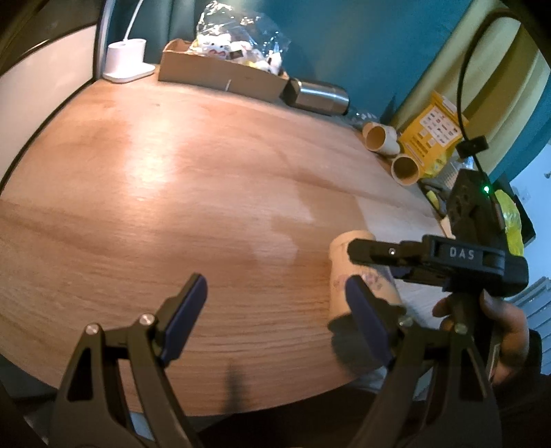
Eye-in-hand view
What depth does the camera see the yellow bag at (x=434, y=134) at? Answer: About 43.5cm.
What depth does the camera see the steel flask at (x=320, y=97) at? Answer: About 41.1cm.
What depth does the camera see the round wooden table at (x=172, y=193) at? Answer: About 18.5cm.
What depth does the camera see the spot at pixel (x=252, y=156) at? Answer: About 26.4cm.
What depth does the camera see the spot at pixel (x=426, y=181) at? Answer: About 48.4cm.
What depth does the camera see the spot at pixel (x=306, y=384) at? Answer: About 13.7cm.
